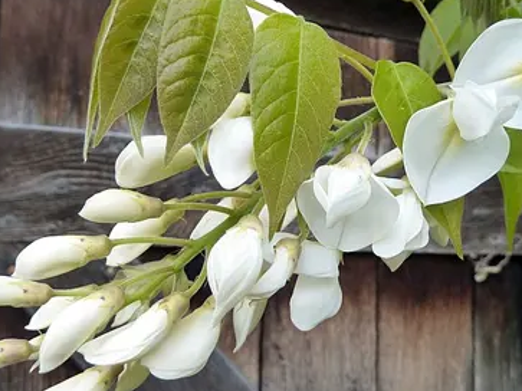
<question>What's the z-distance of the white flower bud seen at <137, 334> from the camera? In cm, please.</question>
<answer>26.6</answer>
<question>Estimate the true distance between the white flower bud seen at <137, 334> and the unopened bud seen at <2, 292>. In cm, please.</question>
<answer>4.5</answer>
<question>how far apart the flower petal seen at <449, 155> and the green leaf seen at <289, 104>
In cm, please.</question>
<answer>4.4</answer>
<question>Is the unopened bud seen at <2, 292> nearer the camera than the green leaf seen at <289, 104>, or is it the reverse?</question>
<answer>green leaf</answer>
